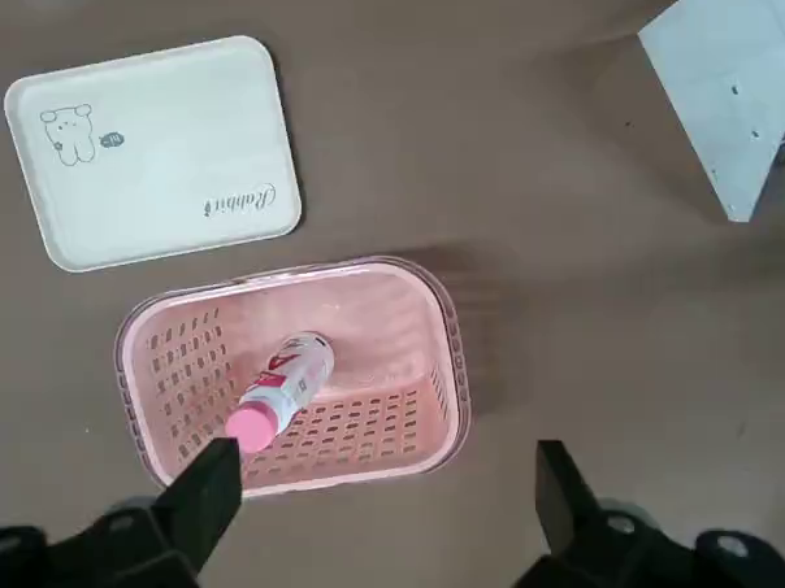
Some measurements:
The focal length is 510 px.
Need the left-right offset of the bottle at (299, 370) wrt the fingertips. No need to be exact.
left by 11 centimetres

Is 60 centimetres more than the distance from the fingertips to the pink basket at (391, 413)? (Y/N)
Y

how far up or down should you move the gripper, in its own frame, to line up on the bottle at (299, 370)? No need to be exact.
down by 8 centimetres

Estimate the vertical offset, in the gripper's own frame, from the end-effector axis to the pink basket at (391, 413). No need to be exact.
down by 14 centimetres

